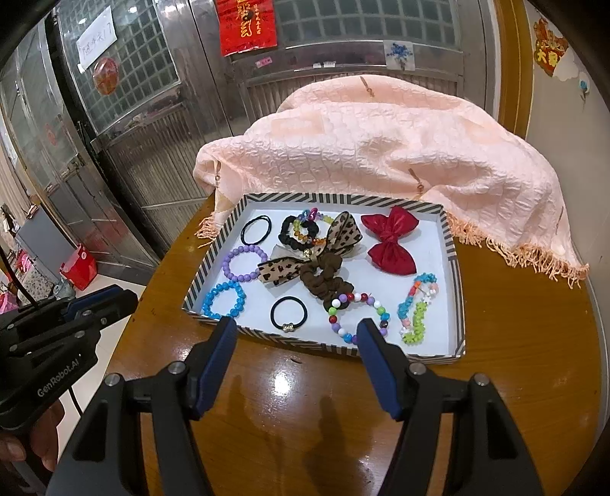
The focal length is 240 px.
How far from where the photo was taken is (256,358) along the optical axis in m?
0.250

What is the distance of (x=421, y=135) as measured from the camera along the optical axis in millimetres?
332

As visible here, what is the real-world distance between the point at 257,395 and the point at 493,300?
319mm

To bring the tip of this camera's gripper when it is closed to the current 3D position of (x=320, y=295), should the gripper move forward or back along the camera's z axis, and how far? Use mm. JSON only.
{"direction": "forward", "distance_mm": 138}

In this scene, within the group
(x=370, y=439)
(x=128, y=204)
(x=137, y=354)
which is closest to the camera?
(x=370, y=439)

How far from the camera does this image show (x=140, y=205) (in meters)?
1.072

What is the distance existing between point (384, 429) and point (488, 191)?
1.130ft

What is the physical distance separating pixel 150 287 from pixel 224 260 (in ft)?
0.524

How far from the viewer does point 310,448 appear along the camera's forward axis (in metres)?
0.176

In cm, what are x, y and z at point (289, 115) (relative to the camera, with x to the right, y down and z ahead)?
(-1.3, -31.6, 43.8)

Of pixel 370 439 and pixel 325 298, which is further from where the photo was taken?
pixel 325 298

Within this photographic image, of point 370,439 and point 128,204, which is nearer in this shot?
point 370,439

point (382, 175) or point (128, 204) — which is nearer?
point (382, 175)

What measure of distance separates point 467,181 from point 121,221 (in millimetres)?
1511

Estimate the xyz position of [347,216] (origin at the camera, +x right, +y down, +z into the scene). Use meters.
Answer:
(0.064, -0.054, 0.277)

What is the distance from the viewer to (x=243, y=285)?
1.037 ft

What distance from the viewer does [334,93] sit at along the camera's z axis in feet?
1.468

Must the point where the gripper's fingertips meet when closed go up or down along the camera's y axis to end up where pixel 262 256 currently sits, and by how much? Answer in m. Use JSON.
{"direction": "up", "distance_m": 0.042}

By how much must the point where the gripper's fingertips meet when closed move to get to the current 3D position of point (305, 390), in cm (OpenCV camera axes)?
(0.9, 9.9, 8.8)

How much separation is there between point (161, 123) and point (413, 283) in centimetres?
93.6

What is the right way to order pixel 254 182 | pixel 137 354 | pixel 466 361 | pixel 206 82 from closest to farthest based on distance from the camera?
pixel 466 361 → pixel 137 354 → pixel 254 182 → pixel 206 82

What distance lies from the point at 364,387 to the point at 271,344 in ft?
0.382

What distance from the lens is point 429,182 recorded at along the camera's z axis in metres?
0.337

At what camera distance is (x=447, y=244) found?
0.266m

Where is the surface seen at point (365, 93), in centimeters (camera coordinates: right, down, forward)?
(16.1, -38.4, 41.9)

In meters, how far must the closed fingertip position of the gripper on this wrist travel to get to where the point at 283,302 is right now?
0.160

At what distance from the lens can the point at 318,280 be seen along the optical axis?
264mm
